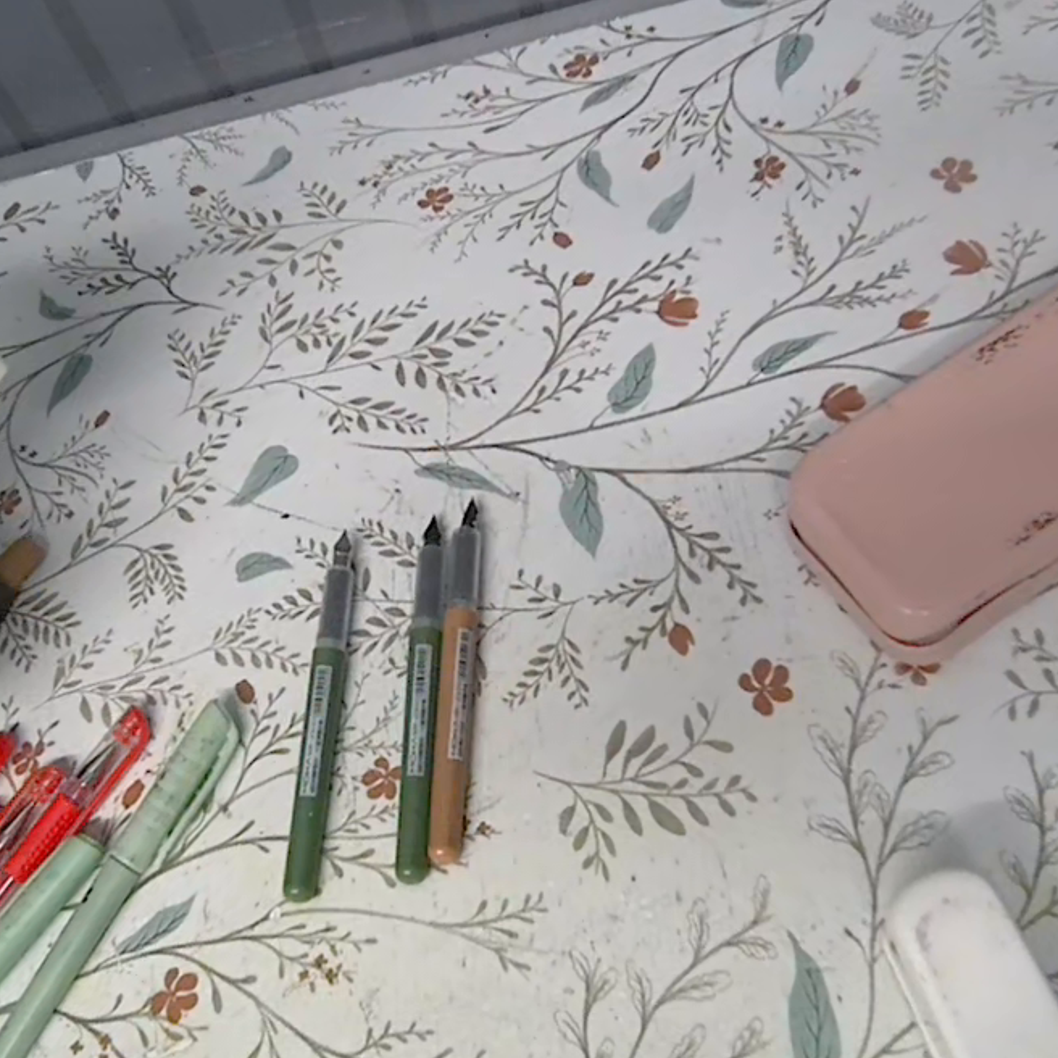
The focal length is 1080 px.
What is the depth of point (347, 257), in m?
0.479
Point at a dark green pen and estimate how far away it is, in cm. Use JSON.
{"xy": [334, 591], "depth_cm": 39.2}
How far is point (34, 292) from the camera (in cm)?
51.6
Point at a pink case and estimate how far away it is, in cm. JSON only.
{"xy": [1044, 436], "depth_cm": 32.8}
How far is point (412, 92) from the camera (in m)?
0.519
